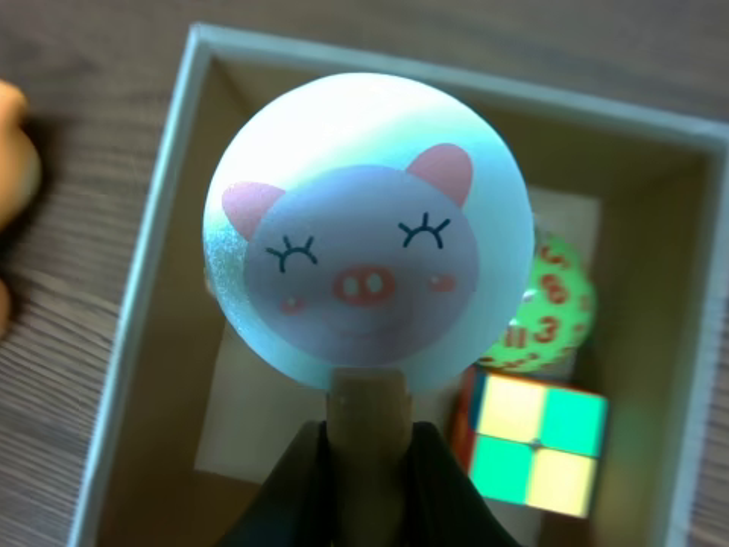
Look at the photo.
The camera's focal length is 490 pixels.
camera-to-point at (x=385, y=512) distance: 8.2 centimetres.
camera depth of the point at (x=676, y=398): 15.7 centimetres.
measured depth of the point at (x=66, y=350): 26.4 centimetres.
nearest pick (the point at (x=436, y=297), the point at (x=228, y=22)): The point at (x=436, y=297).
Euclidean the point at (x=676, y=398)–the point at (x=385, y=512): 12.2 centimetres.
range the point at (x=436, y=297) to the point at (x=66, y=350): 25.3 centimetres.
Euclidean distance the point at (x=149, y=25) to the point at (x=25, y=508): 27.1 centimetres.
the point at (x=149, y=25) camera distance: 27.4 centimetres.
